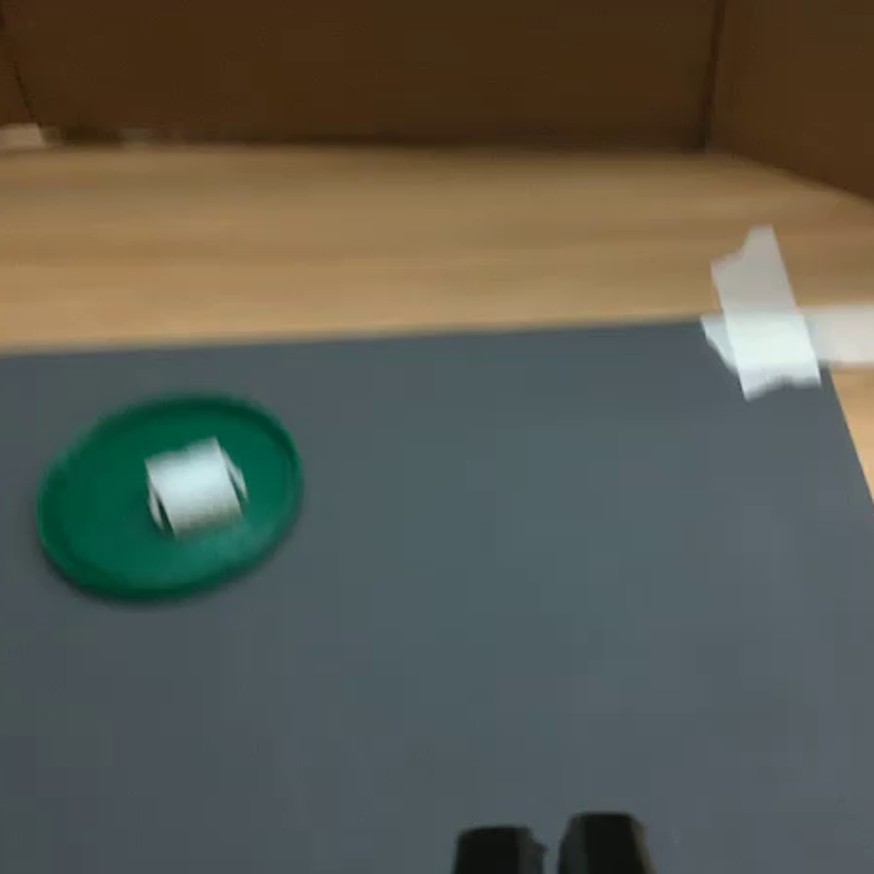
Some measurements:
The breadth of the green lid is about 8.7 centimetres.
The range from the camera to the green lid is 39.0 centimetres.
